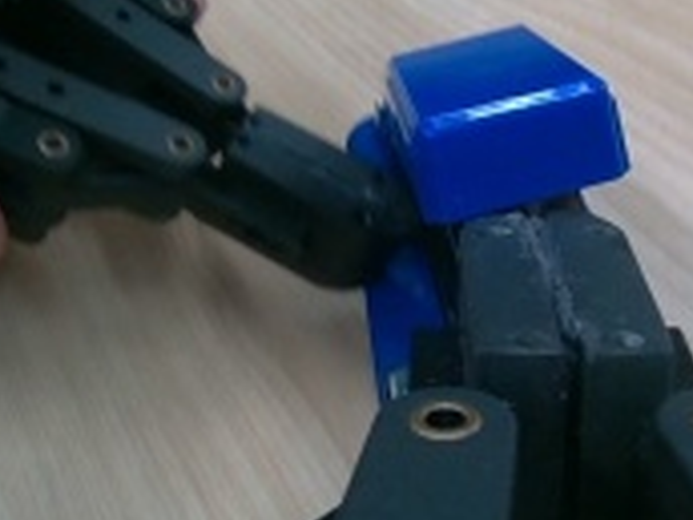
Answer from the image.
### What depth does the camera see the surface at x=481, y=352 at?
7.9 cm

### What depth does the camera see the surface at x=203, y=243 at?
22.8 cm

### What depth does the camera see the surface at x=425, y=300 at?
18.0 cm

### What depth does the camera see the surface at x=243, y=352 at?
20.2 cm

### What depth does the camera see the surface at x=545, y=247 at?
9.5 cm

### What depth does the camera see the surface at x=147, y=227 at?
23.7 cm

